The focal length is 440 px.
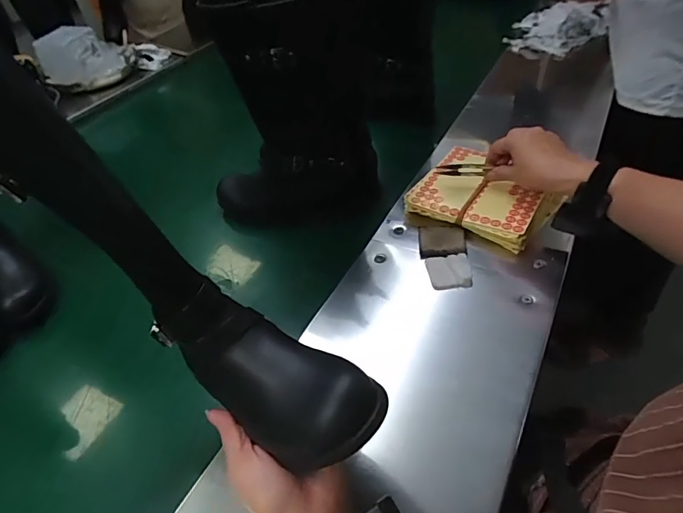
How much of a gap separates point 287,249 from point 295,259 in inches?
0.99

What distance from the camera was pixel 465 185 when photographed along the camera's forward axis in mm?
628

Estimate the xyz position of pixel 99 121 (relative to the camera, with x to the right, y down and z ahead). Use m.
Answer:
(-0.711, -0.396, 1.298)

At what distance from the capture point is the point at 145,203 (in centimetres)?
155.4

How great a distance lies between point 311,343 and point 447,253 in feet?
1.21

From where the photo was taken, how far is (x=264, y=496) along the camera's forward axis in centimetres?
30.7

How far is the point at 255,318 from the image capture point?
0.36 meters

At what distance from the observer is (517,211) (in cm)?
58.1

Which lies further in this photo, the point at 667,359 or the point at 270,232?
the point at 667,359

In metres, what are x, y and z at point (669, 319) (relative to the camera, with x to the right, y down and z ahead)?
(0.885, 0.169, 1.193)

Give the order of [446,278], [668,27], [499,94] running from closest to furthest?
[446,278]
[668,27]
[499,94]

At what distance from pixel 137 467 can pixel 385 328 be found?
2.337ft

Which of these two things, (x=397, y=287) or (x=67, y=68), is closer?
(x=397, y=287)

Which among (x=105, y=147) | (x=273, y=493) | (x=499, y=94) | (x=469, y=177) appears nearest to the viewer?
(x=273, y=493)

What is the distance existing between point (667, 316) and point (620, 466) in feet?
3.90

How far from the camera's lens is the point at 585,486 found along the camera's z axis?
37.7 centimetres

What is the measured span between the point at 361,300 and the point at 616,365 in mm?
880

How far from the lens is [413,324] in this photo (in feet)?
2.92

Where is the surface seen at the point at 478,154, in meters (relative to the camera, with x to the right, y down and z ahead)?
(0.216, -0.160, 0.698)

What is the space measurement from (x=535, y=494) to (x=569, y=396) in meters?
1.08

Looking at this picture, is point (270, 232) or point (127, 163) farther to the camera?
point (127, 163)

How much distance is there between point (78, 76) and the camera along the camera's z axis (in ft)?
3.56

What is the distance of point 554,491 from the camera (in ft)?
1.22
